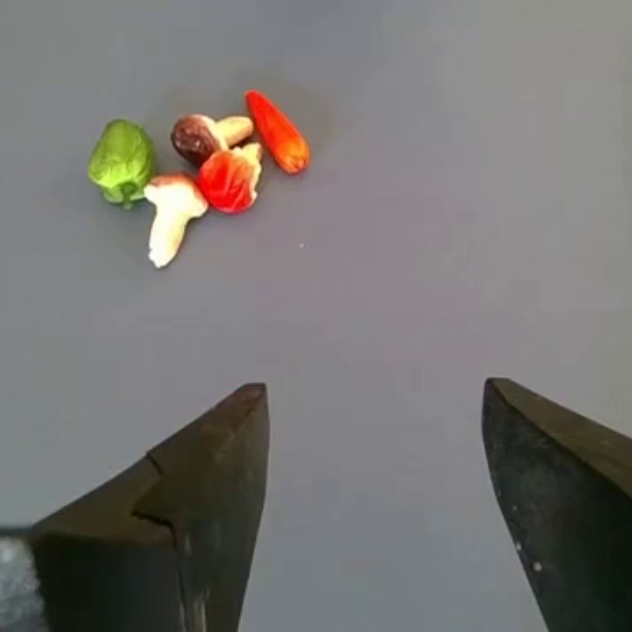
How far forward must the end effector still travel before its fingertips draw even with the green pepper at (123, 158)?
15.7 centimetres from the fingertips.
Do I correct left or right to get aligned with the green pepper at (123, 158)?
Should be left.
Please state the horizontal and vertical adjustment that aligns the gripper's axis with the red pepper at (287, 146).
Move 2.1 centimetres left and 3.6 centimetres up.
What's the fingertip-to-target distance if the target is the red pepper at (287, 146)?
About 16.8 centimetres.
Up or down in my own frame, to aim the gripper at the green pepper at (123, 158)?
The gripper should go up.
